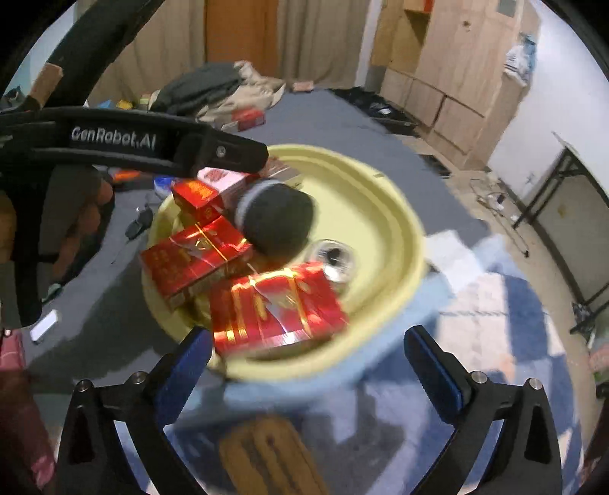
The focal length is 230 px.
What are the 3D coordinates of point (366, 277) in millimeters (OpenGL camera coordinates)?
(64, -19, -258)

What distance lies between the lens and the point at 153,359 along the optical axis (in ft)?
0.652

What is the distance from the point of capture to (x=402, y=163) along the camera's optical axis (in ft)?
1.360

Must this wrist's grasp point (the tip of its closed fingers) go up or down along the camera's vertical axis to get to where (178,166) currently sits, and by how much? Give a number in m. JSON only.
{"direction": "up", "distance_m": 0.081}

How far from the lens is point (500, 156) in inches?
51.65

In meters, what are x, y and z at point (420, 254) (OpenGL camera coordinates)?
(0.118, 0.006, -0.234)

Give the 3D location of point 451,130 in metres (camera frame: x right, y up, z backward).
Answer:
(1.049, 0.948, -1.326)

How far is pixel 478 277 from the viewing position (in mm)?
277

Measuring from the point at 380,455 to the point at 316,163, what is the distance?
38.0 centimetres

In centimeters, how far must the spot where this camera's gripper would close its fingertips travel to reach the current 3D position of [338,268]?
11.9

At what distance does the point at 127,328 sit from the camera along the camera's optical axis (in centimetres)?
21.0

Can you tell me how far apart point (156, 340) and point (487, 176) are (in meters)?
2.124

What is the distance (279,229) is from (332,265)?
64mm

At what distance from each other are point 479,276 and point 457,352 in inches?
4.89

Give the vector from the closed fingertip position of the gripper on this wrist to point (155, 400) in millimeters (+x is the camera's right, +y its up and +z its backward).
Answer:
(-50, -9, 74)

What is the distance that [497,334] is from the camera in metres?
0.230

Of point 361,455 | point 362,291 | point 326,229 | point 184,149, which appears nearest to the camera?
point 184,149

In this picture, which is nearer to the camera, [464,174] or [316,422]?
[316,422]

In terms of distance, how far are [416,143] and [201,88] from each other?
162.3cm

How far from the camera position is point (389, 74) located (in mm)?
1551

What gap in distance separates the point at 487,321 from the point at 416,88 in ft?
6.467

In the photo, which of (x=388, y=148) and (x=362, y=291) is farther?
(x=388, y=148)

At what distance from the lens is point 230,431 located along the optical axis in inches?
6.70

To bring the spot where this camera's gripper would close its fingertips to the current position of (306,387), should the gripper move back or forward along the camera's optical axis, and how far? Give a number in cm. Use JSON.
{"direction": "forward", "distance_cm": 7.4}

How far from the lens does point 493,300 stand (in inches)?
10.11

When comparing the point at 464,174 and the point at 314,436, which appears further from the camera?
the point at 464,174

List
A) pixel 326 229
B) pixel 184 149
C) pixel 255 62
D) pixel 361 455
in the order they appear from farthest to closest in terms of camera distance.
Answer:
pixel 255 62, pixel 326 229, pixel 361 455, pixel 184 149
